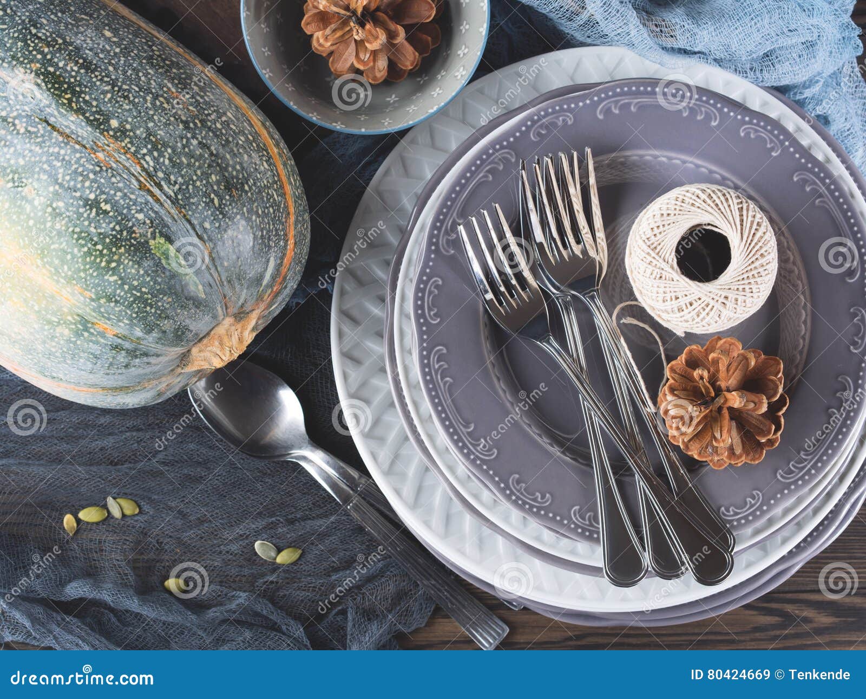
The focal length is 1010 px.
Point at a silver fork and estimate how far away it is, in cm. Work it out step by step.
Pixel: (548, 268)
Edges: (523, 164), (675, 577)
Apparent size = √((675 − 523)² + (577 − 164)²) = 440 px
Physical size ≈ 18.5 cm
Distance = focal length × physical size / apparent size = 1010 × 18.5 / 440 = 42.5 cm
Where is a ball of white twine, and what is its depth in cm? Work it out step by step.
Pixel: (688, 292)
Edges: (629, 275), (774, 244)
Apparent size = √((774 − 629)² + (275 − 244)²) = 148 px
Physical size ≈ 6.0 cm
Distance = focal length × physical size / apparent size = 1010 × 6.0 / 148 = 40.9 cm
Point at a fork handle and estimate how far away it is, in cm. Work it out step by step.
Pixel: (605, 482)
Edges: (561, 295), (629, 586)
Apparent size = √((629 − 561)² + (586 − 295)²) = 299 px
Physical size ≈ 12.5 cm
Distance = focal length × physical size / apparent size = 1010 × 12.5 / 299 = 42.2 cm
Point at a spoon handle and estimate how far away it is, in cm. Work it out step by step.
Pixel: (406, 552)
Edges: (299, 450), (498, 642)
Apparent size = √((498 − 299)² + (642 − 450)²) = 277 px
Physical size ≈ 13.7 cm
Distance = focal length × physical size / apparent size = 1010 × 13.7 / 277 = 50.0 cm
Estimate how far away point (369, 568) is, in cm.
50.4
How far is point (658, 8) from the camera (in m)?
0.454
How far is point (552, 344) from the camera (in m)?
0.433
